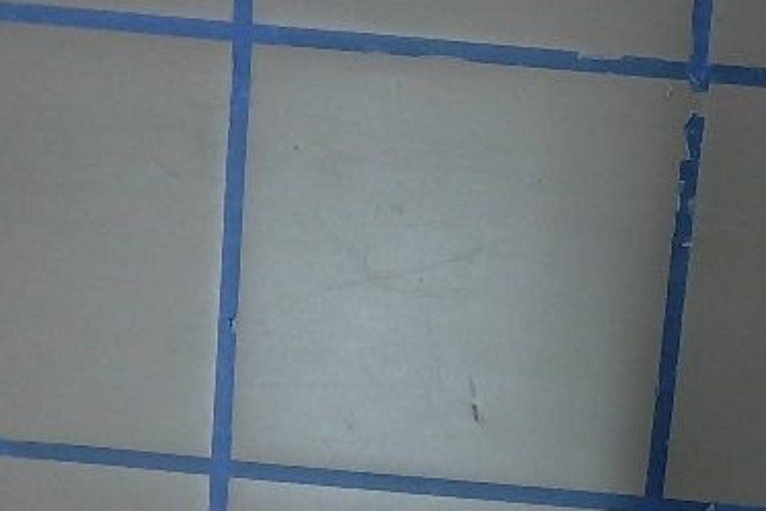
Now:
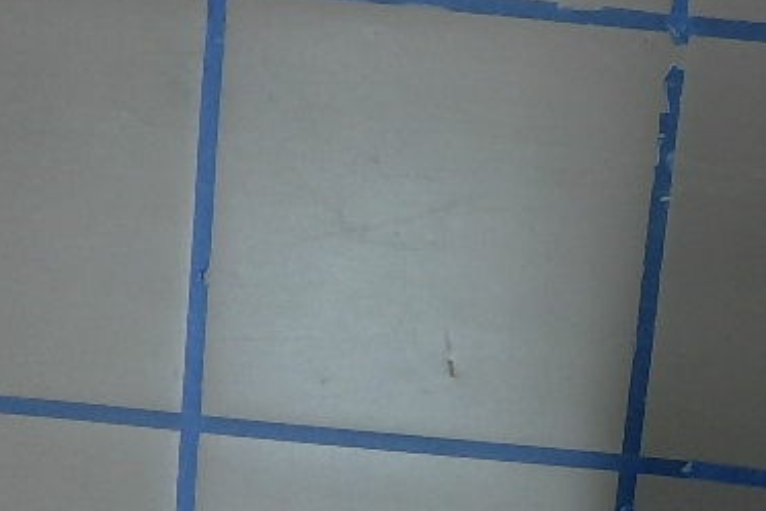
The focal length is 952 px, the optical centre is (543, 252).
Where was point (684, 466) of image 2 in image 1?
[707, 508]
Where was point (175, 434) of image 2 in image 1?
[205, 478]
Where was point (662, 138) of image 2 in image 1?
[682, 185]
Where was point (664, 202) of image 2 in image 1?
[685, 247]
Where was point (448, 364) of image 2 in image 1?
[473, 408]
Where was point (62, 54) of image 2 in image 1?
[91, 108]
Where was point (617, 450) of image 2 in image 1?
[640, 492]
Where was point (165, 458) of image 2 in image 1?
[195, 502]
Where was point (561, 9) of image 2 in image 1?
[582, 58]
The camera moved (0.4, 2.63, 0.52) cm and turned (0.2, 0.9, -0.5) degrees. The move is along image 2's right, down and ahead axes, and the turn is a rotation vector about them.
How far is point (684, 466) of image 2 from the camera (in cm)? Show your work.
In image 1: (707, 508)
Lens distortion: small
Without the rotation = (707, 508) rotated by (-0.2, -0.9, 0.5) degrees = (690, 512)
Parallax in y = 512 - 466 = 46 px
Pixels from centre = 512 - 252 = 260 px
Depth = (focal length * move down - pixels from centre * move ahead) / parallax = (952 * 2.63 - 260 * 0.52) / 46 = (2503.76 - 135.2) / 46 = 2368.56 / 46 = 51.5 cm
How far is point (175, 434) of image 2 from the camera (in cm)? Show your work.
In image 1: (205, 478)
Lens distortion: small
Without the rotation = (205, 478) rotated by (-0.2, -0.9, 0.5) degrees = (186, 480)
Parallax in y = 480 - 434 = 46 px
Pixels from centre = 480 - 252 = 228 px
Depth = (focal length * move down - pixels from centre * move ahead) / parallax = (952 * 2.63 - 228 * 0.52) / 46 = (2503.76 - 118.56) / 46 = 2385.2 / 46 = 51.9 cm
